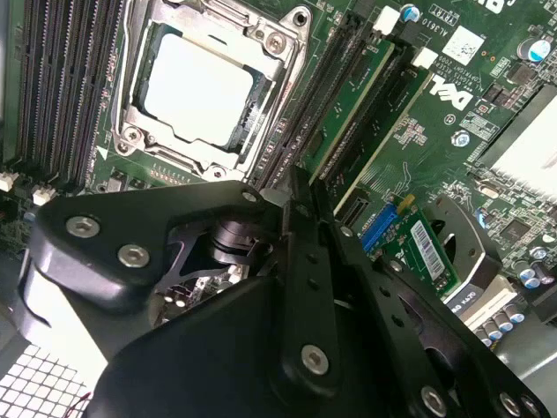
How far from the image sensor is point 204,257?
10.9 cm

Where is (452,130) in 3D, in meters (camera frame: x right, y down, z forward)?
(0.083, -0.038, 0.165)

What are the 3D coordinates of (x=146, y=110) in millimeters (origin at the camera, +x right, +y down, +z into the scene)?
(-63, -47, 165)

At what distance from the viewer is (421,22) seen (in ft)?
0.471

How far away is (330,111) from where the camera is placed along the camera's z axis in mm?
162

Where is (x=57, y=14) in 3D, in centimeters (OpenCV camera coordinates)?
(-9.7, -8.5, 15.0)

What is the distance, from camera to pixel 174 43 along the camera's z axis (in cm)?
14.8

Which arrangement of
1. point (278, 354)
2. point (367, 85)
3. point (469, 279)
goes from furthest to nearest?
point (367, 85), point (469, 279), point (278, 354)

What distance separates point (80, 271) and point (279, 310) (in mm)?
41

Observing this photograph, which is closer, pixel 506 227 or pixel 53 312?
pixel 53 312

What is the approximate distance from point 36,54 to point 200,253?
0.133 metres

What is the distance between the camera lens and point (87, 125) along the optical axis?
17.6 cm

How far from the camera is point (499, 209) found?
185 millimetres

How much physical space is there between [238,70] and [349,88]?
1.95 inches

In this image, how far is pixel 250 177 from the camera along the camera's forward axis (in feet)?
0.606

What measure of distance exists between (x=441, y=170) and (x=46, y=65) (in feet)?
0.652

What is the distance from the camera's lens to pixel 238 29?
14.5 cm

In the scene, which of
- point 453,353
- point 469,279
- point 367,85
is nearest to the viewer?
point 453,353

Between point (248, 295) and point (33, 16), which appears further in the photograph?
point (33, 16)

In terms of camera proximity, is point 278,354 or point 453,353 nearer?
point 278,354

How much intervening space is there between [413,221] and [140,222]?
0.413 ft

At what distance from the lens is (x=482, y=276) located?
0.125 m

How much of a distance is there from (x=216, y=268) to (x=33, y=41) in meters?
0.141
